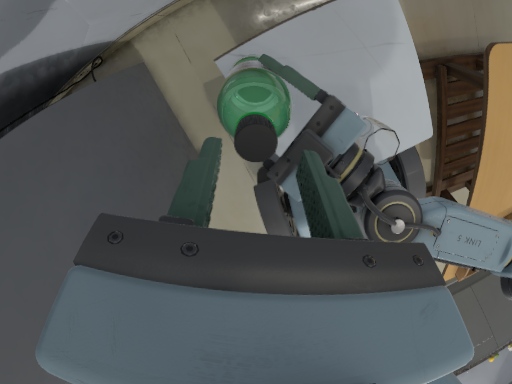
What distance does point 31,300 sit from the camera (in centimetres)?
21.1

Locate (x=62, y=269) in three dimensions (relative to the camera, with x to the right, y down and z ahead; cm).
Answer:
(-29.6, 11.8, 28.2)

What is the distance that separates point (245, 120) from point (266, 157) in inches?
1.19

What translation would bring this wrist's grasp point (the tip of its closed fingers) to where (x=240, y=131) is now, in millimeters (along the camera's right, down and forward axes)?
(-13, -19, 11)

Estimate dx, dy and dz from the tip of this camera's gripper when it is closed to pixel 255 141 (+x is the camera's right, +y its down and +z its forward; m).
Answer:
(-0.003, -0.013, 0.015)

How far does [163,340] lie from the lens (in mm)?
39

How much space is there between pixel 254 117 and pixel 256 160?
31 mm

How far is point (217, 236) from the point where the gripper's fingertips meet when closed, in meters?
0.094

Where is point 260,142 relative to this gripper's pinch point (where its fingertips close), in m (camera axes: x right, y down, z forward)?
(0.000, -0.013, 0.016)

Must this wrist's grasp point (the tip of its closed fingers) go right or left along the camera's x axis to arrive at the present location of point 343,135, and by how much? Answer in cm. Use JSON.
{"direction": "right", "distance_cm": 8.1}

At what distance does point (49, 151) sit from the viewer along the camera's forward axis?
31.4 centimetres

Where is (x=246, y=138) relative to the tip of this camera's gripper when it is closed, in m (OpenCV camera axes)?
(-0.009, -0.015, 0.014)

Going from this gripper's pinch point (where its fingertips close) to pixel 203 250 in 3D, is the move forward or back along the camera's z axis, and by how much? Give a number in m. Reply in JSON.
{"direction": "back", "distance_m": 0.091}

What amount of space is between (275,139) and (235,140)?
2.7cm

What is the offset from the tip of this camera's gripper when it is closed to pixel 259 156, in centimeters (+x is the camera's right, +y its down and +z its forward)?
(0.0, -0.4, 2.3)

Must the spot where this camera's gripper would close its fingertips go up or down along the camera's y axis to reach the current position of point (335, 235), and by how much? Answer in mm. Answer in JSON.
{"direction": "down", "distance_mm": 38}

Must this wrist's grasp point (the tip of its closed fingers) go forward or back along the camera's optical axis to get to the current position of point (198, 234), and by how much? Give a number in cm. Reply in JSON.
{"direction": "back", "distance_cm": 8.7}

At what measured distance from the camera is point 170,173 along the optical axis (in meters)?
0.699

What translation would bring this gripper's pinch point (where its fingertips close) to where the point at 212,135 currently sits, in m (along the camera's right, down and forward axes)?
(-0.171, -0.197, 0.775)

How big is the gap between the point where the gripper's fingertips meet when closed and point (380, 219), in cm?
15.0
